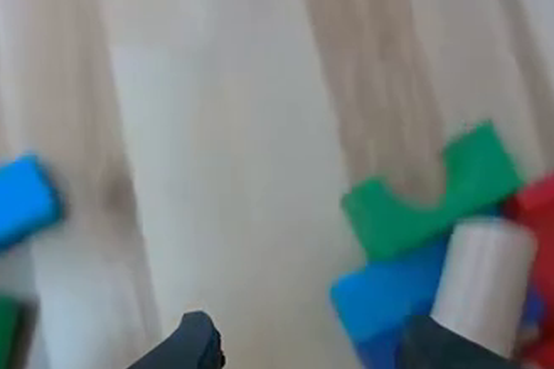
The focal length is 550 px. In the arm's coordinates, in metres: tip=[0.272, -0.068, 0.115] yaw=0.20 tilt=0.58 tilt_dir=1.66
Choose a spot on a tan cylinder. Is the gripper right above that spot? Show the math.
Tan cylinder: at (484, 283)
Going straight down, the gripper lands at: (263, 355)
Error right in the picture ~ 0.073 m
Error up in the picture ~ 0.023 m
Picture right, in the arm's axes = (cos(yaw), sin(yaw)) = (cos(0.20), sin(0.20)) = (0.980, 0.199)
Picture up, in the arm's axes = (-sin(yaw), cos(yaw)) = (-0.199, 0.980)
Move = error right * picture right + error up * picture up = 0.073 * (0.980, 0.199) + 0.023 * (-0.199, 0.980) = (0.067, 0.037) m
Target = tip + move = (0.272, -0.068) + (0.067, 0.037) = (0.339, -0.031) m
Distance to move = sqrt(0.067**2 + 0.037**2) = 0.077 m
Lined up (within 0.02 m)? 0.077 >= 0.02, so no
